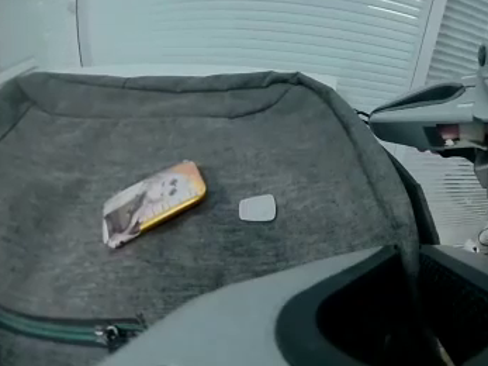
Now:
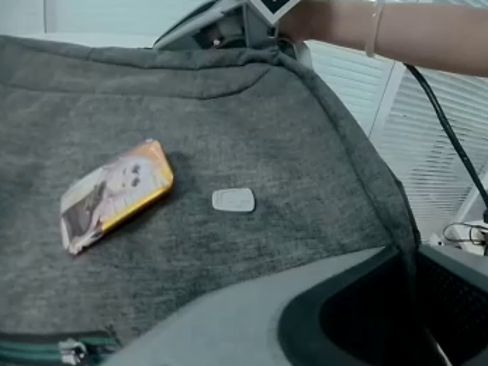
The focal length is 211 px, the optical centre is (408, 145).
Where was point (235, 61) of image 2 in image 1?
[260, 83]
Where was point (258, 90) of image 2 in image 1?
[280, 107]
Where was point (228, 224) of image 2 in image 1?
[252, 233]
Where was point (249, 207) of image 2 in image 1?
[271, 216]
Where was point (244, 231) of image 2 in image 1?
[265, 239]
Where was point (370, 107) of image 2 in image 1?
hidden
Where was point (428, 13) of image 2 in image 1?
moved
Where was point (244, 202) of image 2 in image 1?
[266, 210]
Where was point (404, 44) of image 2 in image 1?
moved
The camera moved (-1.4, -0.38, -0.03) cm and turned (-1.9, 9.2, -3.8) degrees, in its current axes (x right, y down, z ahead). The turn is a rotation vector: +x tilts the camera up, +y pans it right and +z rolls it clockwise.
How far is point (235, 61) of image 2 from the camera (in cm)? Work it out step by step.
Match in image 1: (260, 83)
Lens distortion: too large to triangulate
Depth by eye: about 15.7 cm
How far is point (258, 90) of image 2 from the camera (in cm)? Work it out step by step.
Match in image 1: (280, 107)
Lens distortion: too large to triangulate
Depth by eye: about 15.0 cm
